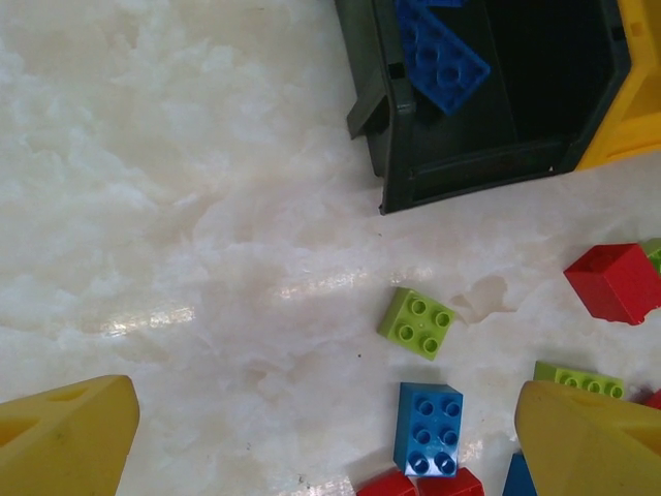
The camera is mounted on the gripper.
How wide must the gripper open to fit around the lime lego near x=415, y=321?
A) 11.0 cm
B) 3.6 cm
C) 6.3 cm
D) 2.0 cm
B
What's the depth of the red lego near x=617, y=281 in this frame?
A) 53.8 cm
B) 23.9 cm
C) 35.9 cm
B
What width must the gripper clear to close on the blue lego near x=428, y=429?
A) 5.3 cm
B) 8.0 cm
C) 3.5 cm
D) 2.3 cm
C
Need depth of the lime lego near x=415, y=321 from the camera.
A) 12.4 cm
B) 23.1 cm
B
